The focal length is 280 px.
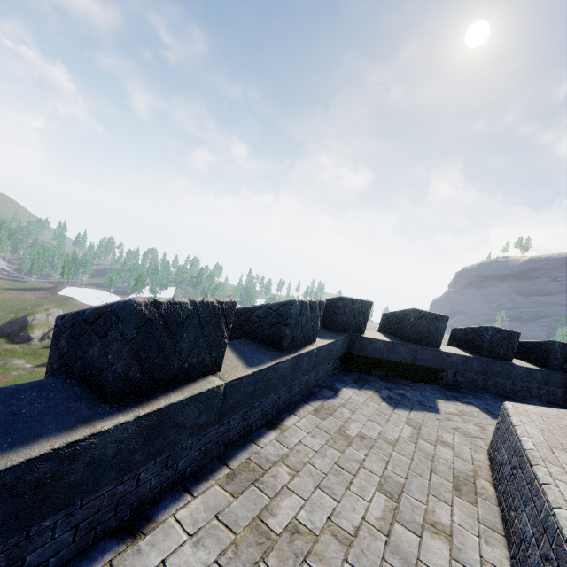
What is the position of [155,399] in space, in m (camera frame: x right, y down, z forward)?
(-1.18, 1.06, 2.61)

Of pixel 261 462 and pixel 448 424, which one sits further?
pixel 448 424

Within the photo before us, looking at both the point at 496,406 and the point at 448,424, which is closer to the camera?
the point at 448,424

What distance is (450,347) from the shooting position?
9391mm

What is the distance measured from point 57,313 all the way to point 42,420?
296ft

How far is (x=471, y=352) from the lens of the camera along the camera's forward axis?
9562 millimetres

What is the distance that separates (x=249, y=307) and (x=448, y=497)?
158 inches

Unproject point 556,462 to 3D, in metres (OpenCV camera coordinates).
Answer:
(3.20, 2.10, 3.32)

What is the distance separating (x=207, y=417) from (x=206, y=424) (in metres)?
0.09

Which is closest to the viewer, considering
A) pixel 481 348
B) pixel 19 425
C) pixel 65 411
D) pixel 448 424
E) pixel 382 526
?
pixel 19 425

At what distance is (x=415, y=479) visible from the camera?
4.00 m

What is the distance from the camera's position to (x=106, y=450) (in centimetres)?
215

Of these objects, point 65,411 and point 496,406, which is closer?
point 65,411

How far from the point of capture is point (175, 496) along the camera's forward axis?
2.87 meters

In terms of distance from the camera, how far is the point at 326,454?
407 centimetres

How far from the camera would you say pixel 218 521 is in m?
2.71

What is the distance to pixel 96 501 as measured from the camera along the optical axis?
7.19 ft

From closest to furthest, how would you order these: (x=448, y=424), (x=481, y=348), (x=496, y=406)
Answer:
(x=448, y=424) → (x=496, y=406) → (x=481, y=348)

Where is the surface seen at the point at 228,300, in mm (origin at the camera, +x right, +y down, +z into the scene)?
(-647, 202, 3311)

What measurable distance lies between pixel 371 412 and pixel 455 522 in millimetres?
2346

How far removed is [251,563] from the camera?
7.98 ft

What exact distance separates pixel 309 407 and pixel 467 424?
3.78 meters

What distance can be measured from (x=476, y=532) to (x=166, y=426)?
3.78 meters
